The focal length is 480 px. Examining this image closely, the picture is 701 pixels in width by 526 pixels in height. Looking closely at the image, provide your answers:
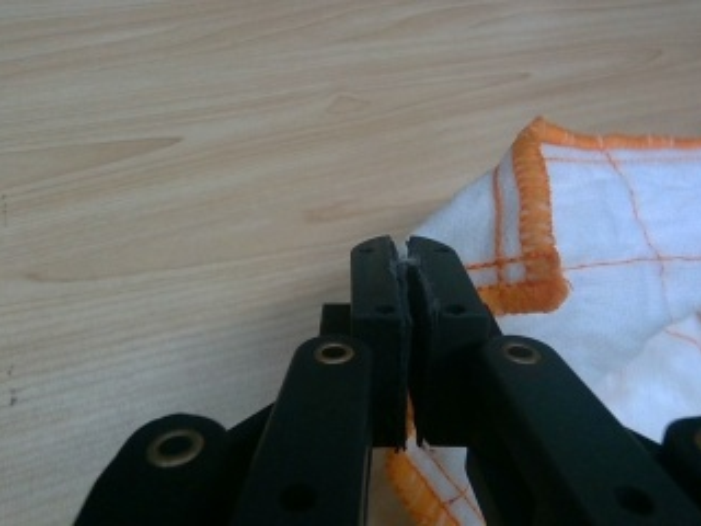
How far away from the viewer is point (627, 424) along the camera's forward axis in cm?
12.9

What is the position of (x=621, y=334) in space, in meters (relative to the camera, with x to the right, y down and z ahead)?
(0.072, 0.019, 0.126)

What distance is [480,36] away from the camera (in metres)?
0.264

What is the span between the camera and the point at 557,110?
0.756 ft

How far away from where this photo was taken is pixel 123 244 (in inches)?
6.31

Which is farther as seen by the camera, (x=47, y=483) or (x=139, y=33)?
(x=139, y=33)

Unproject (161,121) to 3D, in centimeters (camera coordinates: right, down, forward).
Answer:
(-7.8, -5.8, 19.6)

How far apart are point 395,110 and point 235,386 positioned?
142 mm

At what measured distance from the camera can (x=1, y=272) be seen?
15.0cm

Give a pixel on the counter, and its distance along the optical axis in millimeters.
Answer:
[108, 165], 180 millimeters

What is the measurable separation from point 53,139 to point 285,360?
13.0 cm

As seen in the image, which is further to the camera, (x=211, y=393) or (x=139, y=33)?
(x=139, y=33)

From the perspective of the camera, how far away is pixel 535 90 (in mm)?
238

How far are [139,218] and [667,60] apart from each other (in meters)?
0.295

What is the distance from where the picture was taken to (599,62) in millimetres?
261

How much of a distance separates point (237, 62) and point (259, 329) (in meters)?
0.142

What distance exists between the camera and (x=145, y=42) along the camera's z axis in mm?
227

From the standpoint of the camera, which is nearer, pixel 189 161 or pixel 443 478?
pixel 443 478
